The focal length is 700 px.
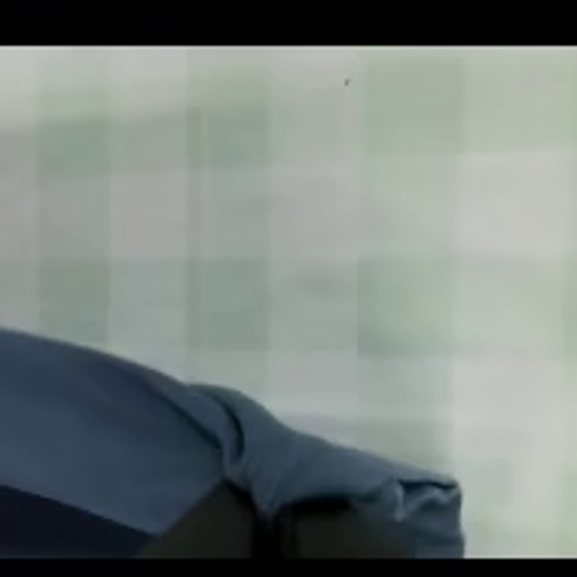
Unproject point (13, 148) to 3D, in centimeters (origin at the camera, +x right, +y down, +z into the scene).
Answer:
(-13.9, -7.1, 35.5)

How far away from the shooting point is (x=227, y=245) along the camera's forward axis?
12.64 inches

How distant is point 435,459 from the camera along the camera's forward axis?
293mm

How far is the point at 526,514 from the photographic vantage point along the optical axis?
28.1 centimetres

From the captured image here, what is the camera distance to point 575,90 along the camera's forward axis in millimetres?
280

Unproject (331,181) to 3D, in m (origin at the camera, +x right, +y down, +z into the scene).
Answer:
(0.018, -0.046, 0.307)

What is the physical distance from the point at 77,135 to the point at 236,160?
8.5 centimetres

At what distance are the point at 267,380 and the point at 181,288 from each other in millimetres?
59

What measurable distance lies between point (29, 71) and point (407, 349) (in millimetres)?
230

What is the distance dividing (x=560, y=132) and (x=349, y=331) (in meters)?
0.113

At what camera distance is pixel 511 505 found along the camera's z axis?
0.283m

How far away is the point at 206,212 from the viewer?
32.4 centimetres

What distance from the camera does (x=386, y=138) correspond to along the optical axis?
0.987 ft

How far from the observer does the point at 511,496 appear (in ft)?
0.929

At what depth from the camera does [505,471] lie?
0.932ft

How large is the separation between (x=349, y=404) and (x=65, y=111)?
0.198m

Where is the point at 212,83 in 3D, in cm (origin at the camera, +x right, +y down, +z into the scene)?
(-3.5, -9.2, 32.3)

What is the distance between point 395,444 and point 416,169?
11.6 cm
